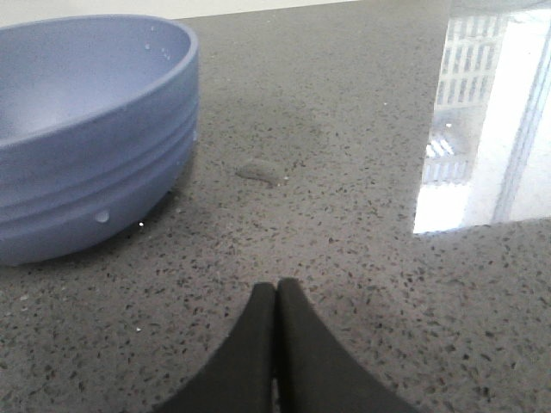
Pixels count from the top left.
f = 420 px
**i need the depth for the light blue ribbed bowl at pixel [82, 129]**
Around 12.4cm

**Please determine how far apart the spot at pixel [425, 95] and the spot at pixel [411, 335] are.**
Around 20.1cm

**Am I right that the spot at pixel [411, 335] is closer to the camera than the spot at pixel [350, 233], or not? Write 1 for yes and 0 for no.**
1

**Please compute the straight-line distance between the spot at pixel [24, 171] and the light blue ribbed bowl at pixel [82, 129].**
Around 2.0cm

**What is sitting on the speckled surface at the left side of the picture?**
A light blue bowl

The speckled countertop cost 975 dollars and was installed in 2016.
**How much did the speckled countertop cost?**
The speckled countertop cost 975 dollars.

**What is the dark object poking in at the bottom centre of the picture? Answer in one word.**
Gripper

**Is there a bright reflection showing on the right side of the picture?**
Yes, there is.

